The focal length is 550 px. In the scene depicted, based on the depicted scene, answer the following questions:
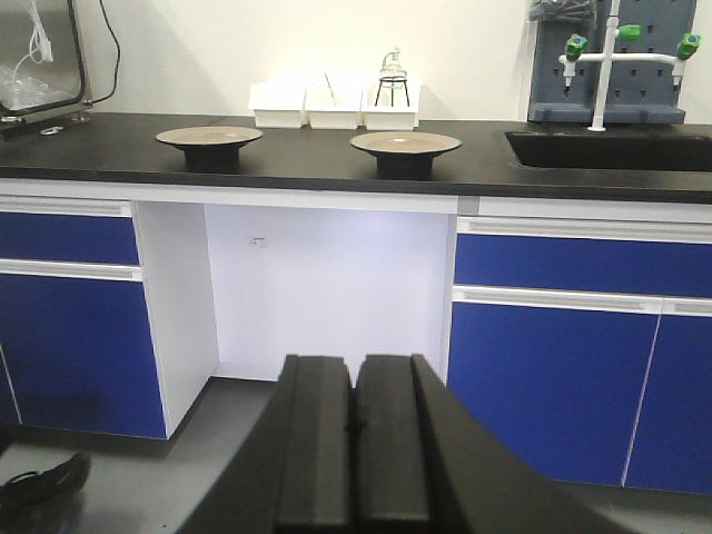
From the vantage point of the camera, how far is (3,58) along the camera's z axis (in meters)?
1.391

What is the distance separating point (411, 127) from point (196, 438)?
1.019 meters

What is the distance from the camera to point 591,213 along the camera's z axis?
3.298 feet

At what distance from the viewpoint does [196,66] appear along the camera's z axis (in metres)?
1.759

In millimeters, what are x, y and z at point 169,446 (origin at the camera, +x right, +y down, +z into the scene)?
(-482, 515, 1439)

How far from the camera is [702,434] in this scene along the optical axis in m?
1.132

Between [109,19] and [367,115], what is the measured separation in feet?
2.983

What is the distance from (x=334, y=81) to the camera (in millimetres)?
1713

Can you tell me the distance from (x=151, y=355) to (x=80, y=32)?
103.6 cm

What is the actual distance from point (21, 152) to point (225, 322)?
690mm

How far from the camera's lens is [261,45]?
1705mm

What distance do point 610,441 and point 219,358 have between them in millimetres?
1095

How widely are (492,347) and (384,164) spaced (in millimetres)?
438

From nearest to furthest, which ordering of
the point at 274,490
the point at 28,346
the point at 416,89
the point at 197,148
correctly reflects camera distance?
the point at 274,490, the point at 197,148, the point at 28,346, the point at 416,89

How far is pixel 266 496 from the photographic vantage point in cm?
7.0

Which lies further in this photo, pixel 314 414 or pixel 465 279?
pixel 465 279

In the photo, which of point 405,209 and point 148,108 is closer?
point 405,209

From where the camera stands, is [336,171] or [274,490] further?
[336,171]

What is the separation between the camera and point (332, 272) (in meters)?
1.532

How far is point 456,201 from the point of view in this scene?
40.60 inches

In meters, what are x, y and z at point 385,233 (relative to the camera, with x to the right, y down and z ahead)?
(0.080, -0.042, 1.469)

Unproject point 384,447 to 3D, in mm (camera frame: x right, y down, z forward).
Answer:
(4, 30, 84)

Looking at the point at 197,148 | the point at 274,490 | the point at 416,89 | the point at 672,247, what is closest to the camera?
the point at 274,490
